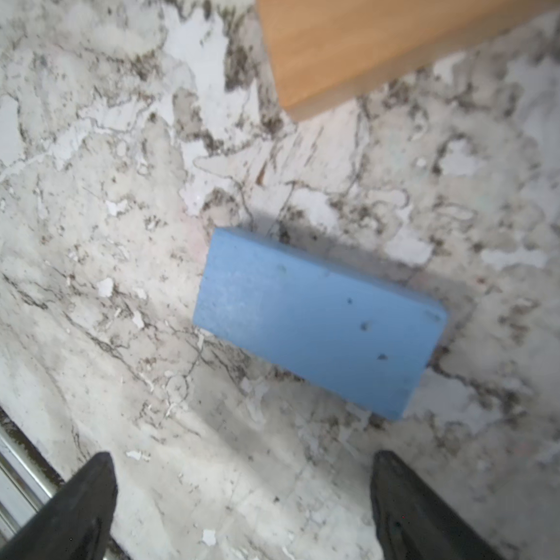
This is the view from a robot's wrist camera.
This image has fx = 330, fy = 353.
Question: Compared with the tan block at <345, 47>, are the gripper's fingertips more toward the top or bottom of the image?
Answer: bottom

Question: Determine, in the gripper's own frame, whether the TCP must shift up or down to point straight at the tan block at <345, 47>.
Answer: up

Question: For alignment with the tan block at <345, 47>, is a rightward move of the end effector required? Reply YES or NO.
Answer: YES

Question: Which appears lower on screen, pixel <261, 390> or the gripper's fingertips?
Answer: the gripper's fingertips

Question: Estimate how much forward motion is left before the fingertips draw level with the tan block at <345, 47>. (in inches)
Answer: 1 in

